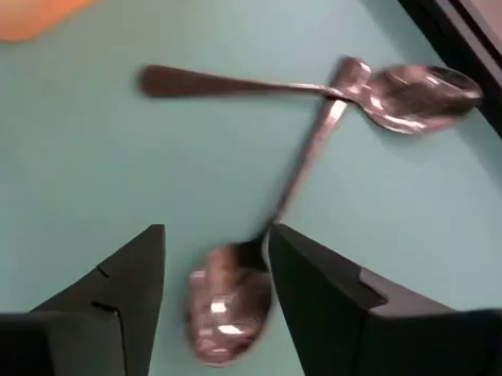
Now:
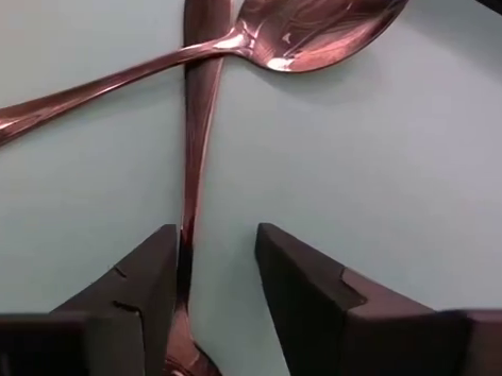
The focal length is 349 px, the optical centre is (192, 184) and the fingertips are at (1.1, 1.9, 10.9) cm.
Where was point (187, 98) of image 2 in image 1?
[317, 117]
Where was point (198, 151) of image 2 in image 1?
[308, 155]
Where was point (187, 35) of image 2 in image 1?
[332, 80]
